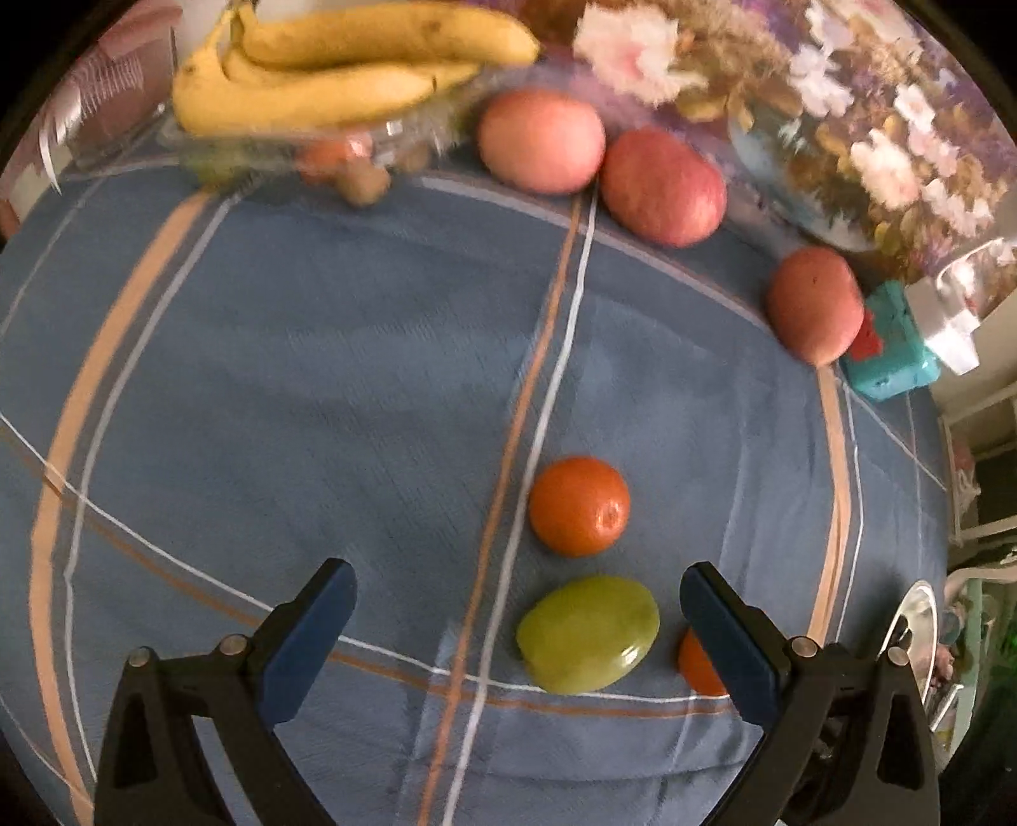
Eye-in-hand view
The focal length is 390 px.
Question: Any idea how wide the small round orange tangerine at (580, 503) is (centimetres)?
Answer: roughly 3.5 cm

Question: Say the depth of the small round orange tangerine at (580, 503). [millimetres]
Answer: 126 mm.

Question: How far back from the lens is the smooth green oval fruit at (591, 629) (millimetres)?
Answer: 113 mm from the camera.

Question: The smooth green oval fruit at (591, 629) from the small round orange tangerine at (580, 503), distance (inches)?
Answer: It's about 1.6 in.

